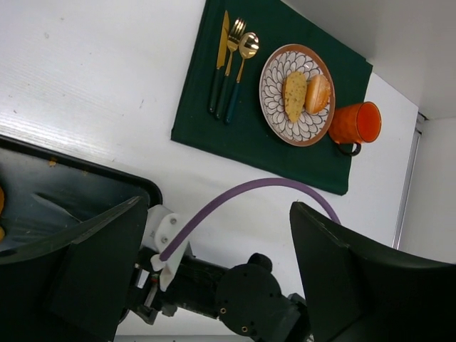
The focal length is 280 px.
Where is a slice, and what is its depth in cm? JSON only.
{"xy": [293, 88], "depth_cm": 56.4}
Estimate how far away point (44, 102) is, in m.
0.39
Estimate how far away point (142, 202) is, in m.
0.14
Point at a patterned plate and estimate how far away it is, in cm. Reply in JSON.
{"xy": [293, 57], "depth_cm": 57.7}
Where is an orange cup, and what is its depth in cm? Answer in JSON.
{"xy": [357, 122], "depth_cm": 58.9}
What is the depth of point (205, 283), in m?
0.30
